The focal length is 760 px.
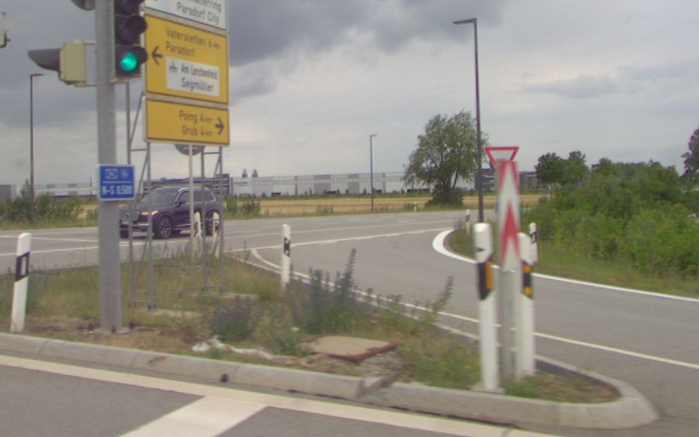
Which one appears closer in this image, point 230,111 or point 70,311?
point 70,311

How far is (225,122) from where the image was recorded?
454 inches

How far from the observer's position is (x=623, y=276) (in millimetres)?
16241

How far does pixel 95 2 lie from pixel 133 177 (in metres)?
1.86

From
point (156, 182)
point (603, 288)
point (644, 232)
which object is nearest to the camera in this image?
point (156, 182)

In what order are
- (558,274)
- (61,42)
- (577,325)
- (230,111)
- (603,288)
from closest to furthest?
(61,42)
(577,325)
(230,111)
(603,288)
(558,274)

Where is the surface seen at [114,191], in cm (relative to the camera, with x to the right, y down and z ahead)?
(-237, -25, 742)

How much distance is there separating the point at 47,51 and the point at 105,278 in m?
6.43

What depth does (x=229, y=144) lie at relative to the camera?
11714 mm

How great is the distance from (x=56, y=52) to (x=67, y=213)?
3806cm

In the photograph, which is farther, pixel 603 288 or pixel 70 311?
pixel 603 288

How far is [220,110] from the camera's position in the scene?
11387mm

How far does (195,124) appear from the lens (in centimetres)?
1082

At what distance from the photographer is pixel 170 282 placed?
12.9m

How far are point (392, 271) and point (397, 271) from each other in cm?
11

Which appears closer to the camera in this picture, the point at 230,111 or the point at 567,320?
the point at 567,320

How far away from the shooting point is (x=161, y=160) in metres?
7.59

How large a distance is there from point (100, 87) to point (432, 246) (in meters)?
18.8

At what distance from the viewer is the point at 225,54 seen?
11.5 metres

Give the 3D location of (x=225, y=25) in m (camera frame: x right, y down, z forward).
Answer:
(-1.92, -2.87, 11.54)

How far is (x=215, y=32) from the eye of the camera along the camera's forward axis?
37.4ft

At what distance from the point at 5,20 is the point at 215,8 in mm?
13387

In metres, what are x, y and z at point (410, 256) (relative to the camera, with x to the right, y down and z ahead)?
(1.51, 0.97, 21.04)
